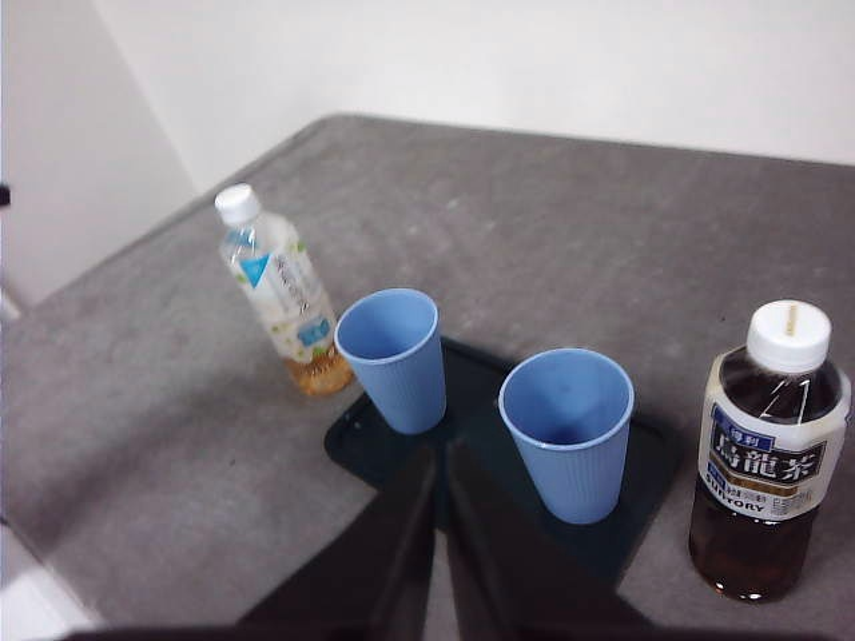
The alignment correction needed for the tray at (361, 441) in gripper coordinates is 7 centimetres left and 22 centimetres down.
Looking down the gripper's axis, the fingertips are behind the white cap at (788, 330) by 13 centimetres.
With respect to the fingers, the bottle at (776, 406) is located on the right.
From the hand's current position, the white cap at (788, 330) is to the right.
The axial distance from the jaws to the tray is 34 centimetres.
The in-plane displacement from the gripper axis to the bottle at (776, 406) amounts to 15 centimetres right and 6 centimetres down.
